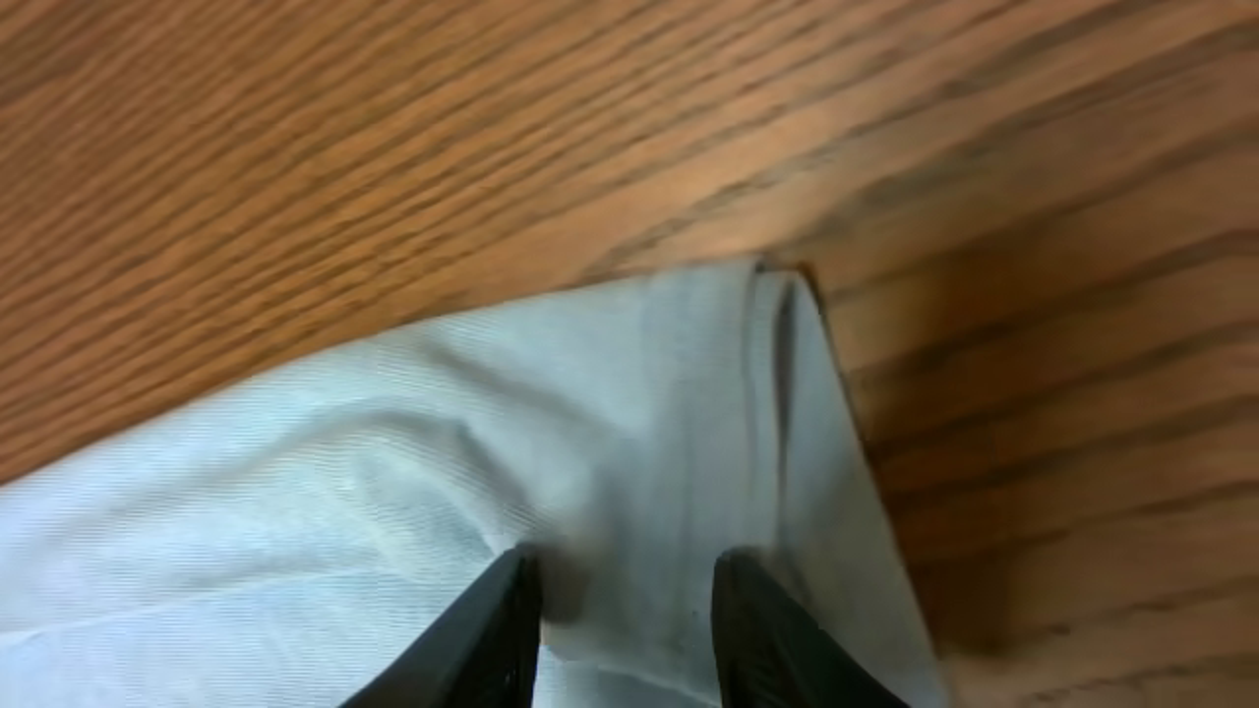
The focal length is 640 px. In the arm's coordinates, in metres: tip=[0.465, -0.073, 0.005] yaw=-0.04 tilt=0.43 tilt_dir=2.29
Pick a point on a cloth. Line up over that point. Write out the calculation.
Cloth: pixel (604, 421)
Where the gripper would land: (638, 561)
Error right in the image ≈ -0.007 m
Error up in the image ≈ 0.022 m
Image right, in the arm's axes = (cos(yaw), sin(yaw)) = (cos(-0.04), sin(-0.04)) = (0.999, -0.040)
Image up, in the arm's axes = (-sin(yaw), cos(yaw)) = (0.040, 0.999)
Move = error right · image right + error up · image up = -0.007 · (0.999, -0.040) + 0.022 · (0.040, 0.999) = (-0.006, 0.022) m
Goal = tip + move = (0.465, -0.073) + (-0.006, 0.022) = (0.459, -0.051) m
Distance to move = √((-0.006)² + 0.022²) = 0.023 m
Lined up before moving (within 0.02 m)? 0.023 ≥ 0.02, so no
